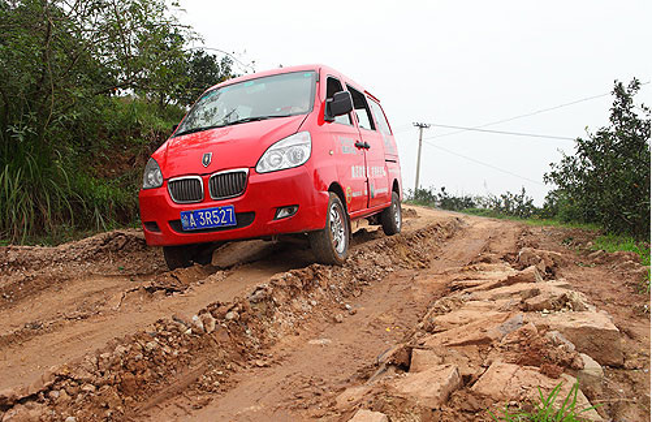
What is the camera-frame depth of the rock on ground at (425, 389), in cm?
205.7
